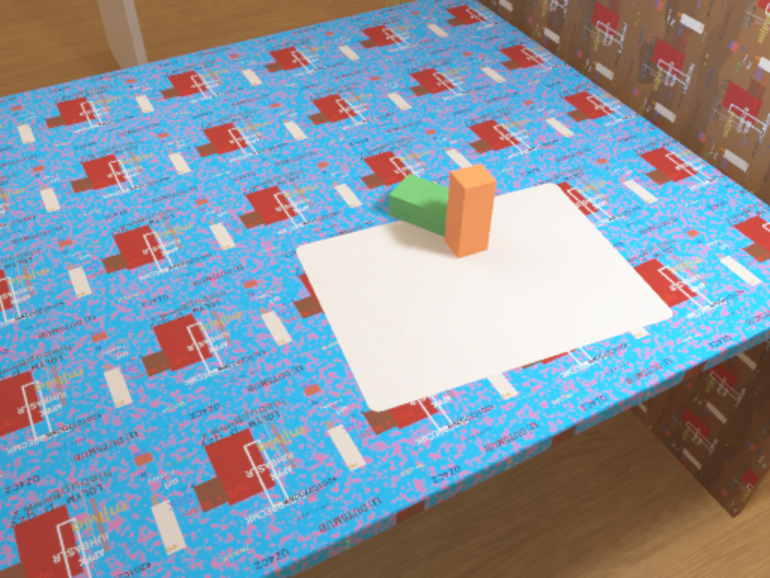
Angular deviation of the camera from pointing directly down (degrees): 45
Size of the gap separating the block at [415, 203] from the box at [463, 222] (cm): 0.8
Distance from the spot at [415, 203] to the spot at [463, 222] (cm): 10.4
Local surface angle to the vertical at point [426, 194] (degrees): 90
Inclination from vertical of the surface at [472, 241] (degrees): 0
